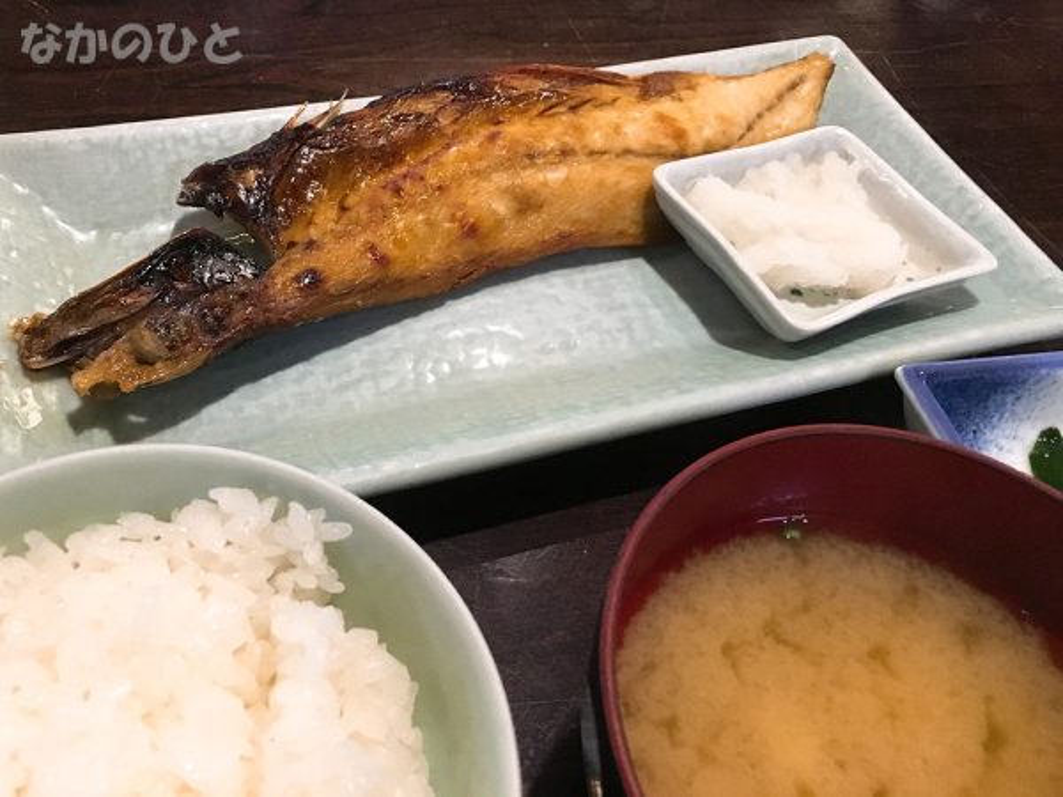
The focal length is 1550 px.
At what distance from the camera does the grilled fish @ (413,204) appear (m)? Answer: ~0.405 metres
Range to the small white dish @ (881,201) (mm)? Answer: ~445 millimetres
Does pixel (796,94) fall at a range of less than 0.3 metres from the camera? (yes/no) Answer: no
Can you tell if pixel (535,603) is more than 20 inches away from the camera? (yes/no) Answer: no
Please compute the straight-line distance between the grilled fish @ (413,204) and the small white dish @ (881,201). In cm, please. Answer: ~13.7 centimetres
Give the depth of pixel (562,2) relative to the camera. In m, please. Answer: ~0.563 metres
